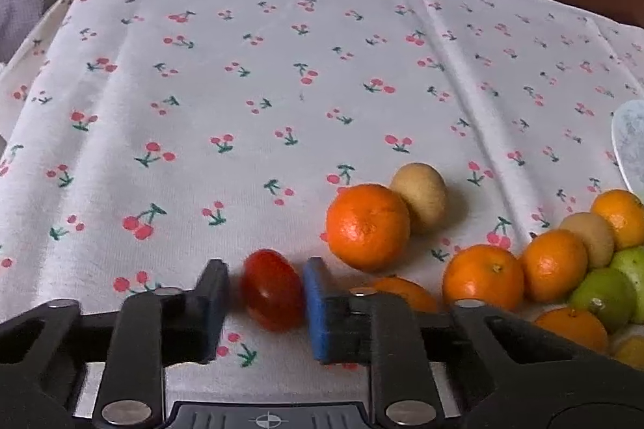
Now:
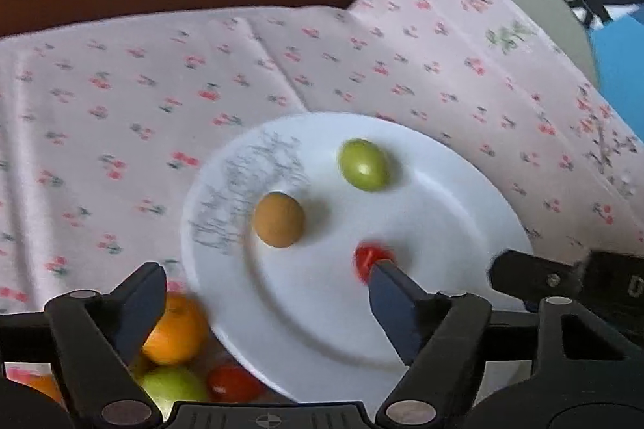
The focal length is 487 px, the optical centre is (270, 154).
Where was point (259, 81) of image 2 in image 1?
[615, 71]
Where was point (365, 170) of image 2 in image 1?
out of view
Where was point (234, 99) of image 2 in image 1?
[603, 77]
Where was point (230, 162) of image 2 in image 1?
[626, 118]
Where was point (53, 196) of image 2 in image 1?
[497, 103]
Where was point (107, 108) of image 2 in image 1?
[516, 52]
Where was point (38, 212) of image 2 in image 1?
[486, 112]
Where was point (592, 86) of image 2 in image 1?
out of view
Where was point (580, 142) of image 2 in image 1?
out of view
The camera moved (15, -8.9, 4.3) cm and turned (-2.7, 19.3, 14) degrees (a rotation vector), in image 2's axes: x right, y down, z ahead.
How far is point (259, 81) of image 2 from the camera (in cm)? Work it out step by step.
Match in image 1: (615, 71)
Lens distortion: too large to triangulate
Estimated depth ≈ 36.0 cm
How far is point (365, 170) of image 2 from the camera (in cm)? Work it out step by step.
Match in image 1: out of view, so can't triangulate
Estimated depth ≈ 28.2 cm
